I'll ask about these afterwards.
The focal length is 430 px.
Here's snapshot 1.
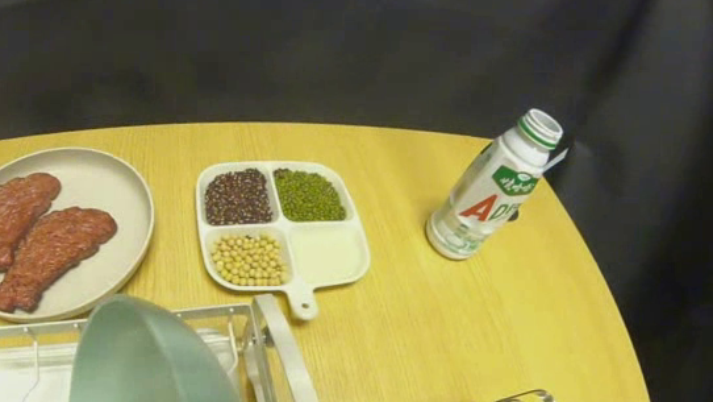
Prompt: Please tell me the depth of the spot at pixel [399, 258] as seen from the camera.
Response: The spot at pixel [399, 258] sits about 17.6 in away.

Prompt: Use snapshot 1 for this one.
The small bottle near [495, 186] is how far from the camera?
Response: 15.1 in, roughly.

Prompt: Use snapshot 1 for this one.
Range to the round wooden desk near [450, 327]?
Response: The camera is 15.8 in from the round wooden desk near [450, 327].

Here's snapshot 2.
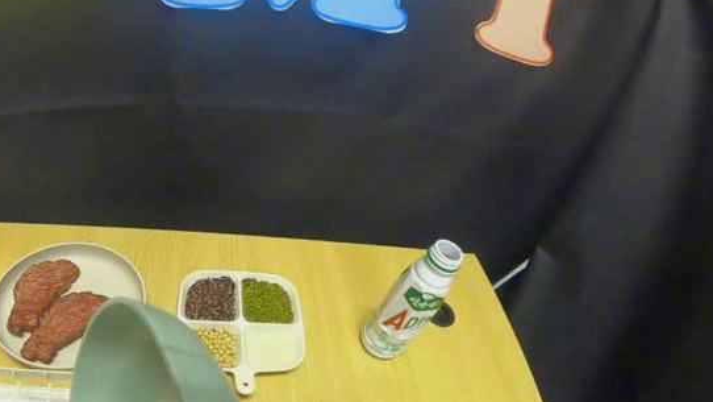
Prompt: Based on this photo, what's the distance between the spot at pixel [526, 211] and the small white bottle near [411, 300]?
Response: That's roughly 23.0 in.

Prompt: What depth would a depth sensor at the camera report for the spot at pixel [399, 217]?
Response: About 33.2 in.

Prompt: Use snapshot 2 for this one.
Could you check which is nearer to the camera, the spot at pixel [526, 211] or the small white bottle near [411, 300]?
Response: I'd say the small white bottle near [411, 300].

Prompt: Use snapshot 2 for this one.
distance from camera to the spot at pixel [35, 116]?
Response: That's 19.4 in.

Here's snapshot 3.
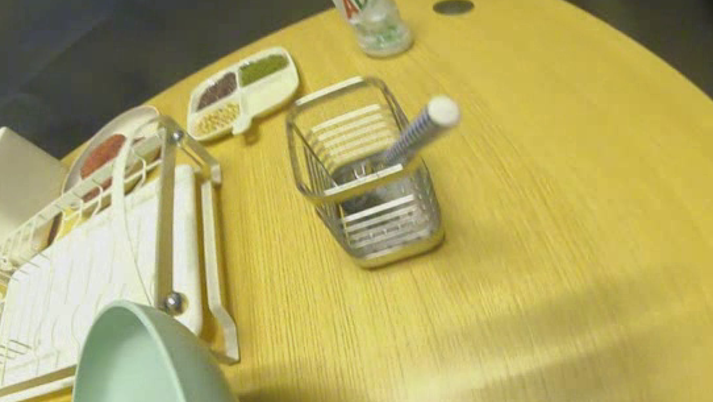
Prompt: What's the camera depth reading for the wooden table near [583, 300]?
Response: Its depth is about 9.3 in.

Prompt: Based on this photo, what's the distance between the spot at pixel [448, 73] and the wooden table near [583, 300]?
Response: I get 11.7 in.

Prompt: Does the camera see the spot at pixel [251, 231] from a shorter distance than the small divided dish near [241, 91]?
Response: Yes

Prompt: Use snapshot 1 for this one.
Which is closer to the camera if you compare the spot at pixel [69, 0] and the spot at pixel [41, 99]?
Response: Looks like the spot at pixel [69, 0].

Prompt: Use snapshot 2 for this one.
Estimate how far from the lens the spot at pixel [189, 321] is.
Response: Roughly 18.0 in.

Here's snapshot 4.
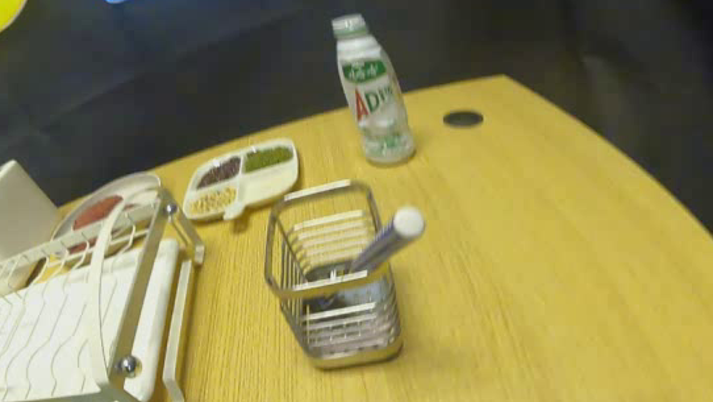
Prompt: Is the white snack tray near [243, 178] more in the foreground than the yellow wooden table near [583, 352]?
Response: No

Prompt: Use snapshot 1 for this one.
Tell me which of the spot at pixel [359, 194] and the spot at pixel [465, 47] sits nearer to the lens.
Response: The spot at pixel [359, 194] is nearer the lens.

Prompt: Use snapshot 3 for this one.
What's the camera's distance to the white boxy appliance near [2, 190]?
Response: Approximately 18.3 in.

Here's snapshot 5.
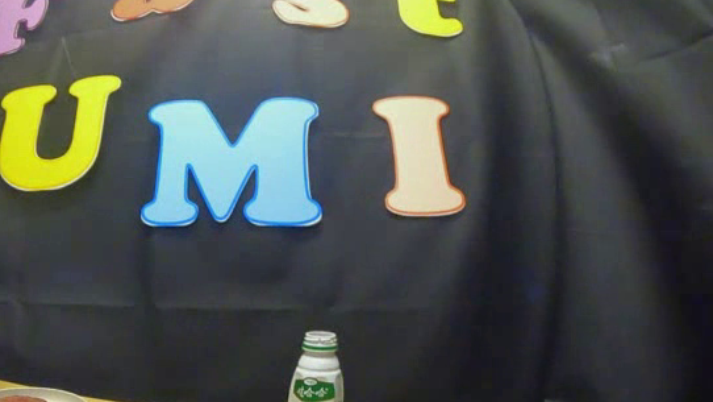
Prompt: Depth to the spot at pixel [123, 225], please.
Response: The spot at pixel [123, 225] sits about 28.8 in away.

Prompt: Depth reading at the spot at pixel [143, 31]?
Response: Looks like 33.4 in.

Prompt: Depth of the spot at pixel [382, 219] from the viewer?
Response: Depth: 32.4 in.

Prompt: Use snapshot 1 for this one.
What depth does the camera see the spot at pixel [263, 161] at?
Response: Its depth is about 18.2 in.

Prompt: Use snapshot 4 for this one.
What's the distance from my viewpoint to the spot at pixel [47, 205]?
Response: Somewhere near 24.0 in.

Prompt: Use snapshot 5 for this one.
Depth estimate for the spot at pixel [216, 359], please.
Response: About 27.5 in.

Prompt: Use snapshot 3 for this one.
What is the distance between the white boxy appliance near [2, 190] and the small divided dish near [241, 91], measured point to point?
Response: It's about 14.9 in.

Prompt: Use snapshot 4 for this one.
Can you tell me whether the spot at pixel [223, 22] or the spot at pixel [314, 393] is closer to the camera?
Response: The spot at pixel [314, 393], I think.

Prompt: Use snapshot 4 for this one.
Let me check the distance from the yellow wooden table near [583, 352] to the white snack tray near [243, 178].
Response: It's about 17.6 in.

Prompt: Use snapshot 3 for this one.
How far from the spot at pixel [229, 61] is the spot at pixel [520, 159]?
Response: roughly 20.0 in

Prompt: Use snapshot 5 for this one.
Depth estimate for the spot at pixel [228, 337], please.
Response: About 28.1 in.

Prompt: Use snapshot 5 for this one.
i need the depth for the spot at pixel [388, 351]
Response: I'd estimate 29.7 in.

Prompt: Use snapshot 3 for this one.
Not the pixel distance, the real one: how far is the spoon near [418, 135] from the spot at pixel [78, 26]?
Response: It comes to 28.2 in.

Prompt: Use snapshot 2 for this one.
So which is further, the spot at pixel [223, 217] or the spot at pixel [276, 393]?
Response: Farther: the spot at pixel [223, 217]

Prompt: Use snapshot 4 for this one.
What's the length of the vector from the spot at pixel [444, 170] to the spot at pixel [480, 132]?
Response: Approximately 4.5 in.

